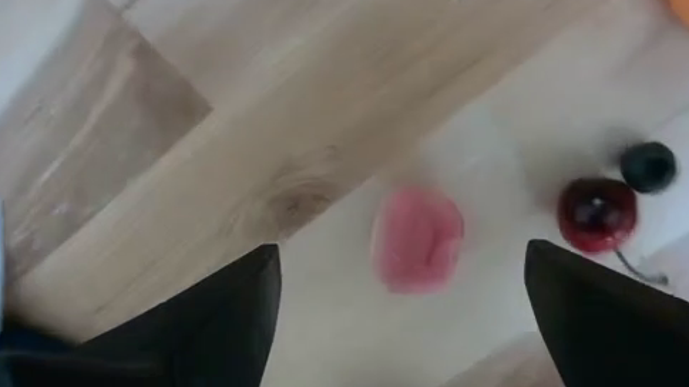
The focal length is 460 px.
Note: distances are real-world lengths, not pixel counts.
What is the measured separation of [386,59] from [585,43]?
0.057 m

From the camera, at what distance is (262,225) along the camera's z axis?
148mm

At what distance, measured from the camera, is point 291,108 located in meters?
0.132

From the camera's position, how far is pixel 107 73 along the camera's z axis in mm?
124

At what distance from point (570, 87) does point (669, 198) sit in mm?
57

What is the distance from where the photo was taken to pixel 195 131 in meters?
0.133

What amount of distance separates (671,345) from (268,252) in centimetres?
7.4

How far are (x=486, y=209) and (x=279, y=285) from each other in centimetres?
7.7

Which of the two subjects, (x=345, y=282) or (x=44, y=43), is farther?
(x=345, y=282)

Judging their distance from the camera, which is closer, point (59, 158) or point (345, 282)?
point (59, 158)

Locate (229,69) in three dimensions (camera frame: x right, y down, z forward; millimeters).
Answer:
(-31, -34, 126)

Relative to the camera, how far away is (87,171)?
0.136m

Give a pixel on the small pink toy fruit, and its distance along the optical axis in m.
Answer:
(417,238), 0.136 m

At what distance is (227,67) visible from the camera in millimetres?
126

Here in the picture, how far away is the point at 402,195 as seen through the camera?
0.471 ft

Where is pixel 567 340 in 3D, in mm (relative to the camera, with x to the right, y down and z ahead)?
(43, 28, 88)

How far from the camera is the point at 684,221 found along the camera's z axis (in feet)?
0.511

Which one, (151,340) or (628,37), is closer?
(151,340)
